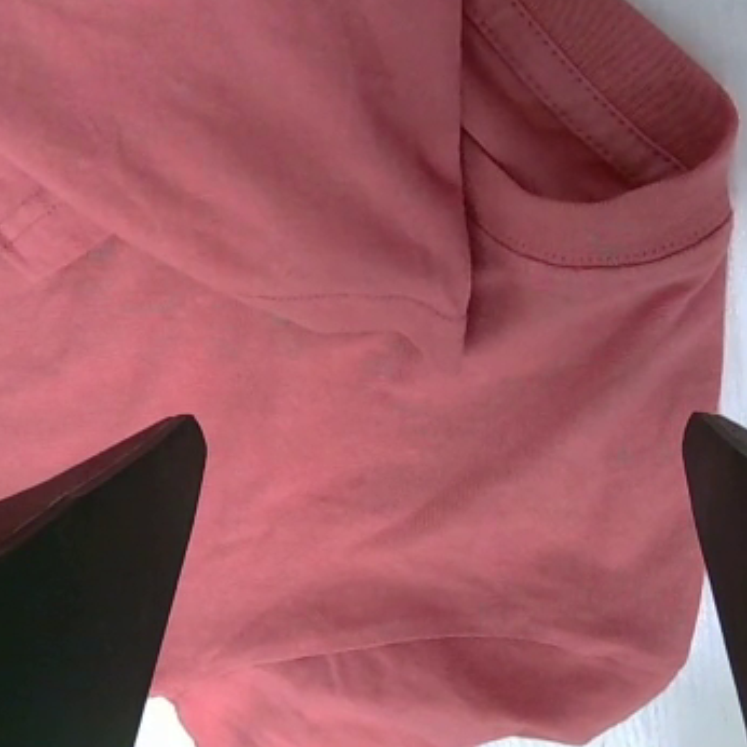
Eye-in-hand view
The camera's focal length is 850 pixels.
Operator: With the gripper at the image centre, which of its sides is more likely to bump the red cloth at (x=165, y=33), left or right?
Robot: left
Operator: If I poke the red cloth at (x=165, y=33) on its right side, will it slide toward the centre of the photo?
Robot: no
